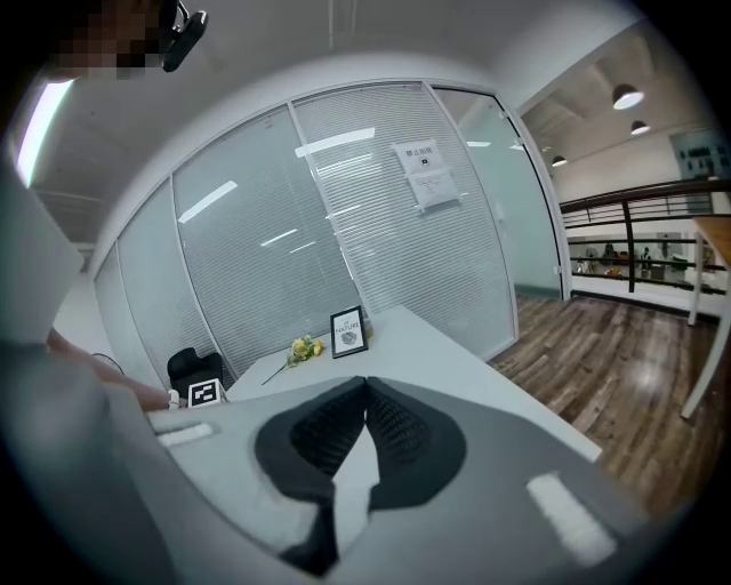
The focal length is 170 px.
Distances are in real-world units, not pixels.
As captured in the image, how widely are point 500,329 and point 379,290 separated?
108.7 centimetres

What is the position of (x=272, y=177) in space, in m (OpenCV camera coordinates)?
(-0.592, -0.721, 0.896)

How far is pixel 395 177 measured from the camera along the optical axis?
3.201 ft

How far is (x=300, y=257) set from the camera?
0.980m

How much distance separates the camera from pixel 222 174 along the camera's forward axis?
84.7cm

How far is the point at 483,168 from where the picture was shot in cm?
105.4

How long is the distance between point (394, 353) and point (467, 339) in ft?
3.028

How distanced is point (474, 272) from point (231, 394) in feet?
5.260

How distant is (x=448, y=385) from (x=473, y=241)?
109.8 cm

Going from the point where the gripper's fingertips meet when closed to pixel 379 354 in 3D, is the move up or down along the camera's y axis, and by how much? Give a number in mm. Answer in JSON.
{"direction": "down", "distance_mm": 167}

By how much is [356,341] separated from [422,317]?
1.923ft

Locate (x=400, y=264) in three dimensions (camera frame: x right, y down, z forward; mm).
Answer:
(211, -167, 1044)

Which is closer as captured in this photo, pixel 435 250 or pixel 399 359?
pixel 399 359

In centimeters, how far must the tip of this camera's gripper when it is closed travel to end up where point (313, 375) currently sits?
58.8

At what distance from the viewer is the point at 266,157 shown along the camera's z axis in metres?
0.872

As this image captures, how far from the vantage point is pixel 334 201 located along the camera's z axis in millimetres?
959

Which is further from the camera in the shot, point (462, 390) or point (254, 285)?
point (254, 285)

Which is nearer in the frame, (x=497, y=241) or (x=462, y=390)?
(x=462, y=390)

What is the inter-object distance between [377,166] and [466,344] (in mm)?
1396

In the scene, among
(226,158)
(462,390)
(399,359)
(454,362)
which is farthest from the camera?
(226,158)

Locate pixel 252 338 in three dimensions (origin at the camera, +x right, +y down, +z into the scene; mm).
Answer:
(-753, 315, 1010)

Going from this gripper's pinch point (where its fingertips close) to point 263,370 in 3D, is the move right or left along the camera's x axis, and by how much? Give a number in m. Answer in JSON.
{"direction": "left", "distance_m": 0.536}

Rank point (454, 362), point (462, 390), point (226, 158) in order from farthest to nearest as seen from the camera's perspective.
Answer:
point (226, 158), point (454, 362), point (462, 390)

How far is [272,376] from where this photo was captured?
2.268 feet

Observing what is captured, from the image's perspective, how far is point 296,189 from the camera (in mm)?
924

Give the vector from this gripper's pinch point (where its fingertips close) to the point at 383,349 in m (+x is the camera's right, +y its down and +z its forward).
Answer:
(0.070, 0.157, 0.503)

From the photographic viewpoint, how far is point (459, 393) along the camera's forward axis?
29.3 cm
